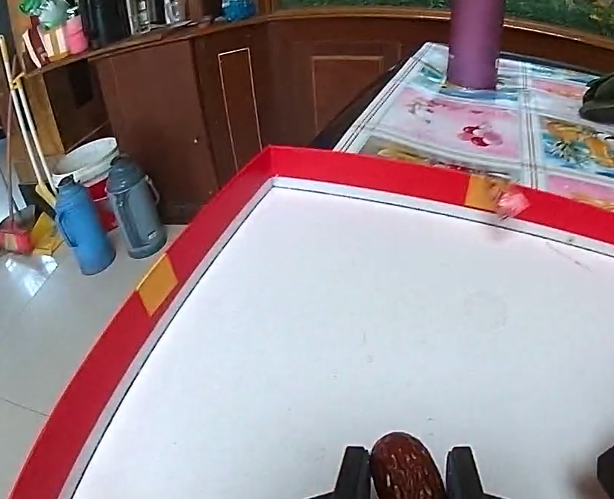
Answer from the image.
Of the shallow box lid at 112,342 and the tall purple cylindrical flask at 480,1, nearest the camera position is the shallow box lid.
The camera is separated from the point at 280,335 by 0.194 m.
The distance from the camera to the point at 508,21 is 1.110 m.
In camera coordinates, the point at 220,339 has a depth of 0.196 m.
The picture puts the point at 608,253 at a depth of 0.232 m.
The estimated distance from the shallow box lid at 112,342 to the tall purple cylindrical flask at 480,1 is 0.494 m.
The camera sees the point at 43,136 at a depth of 1.722 m.
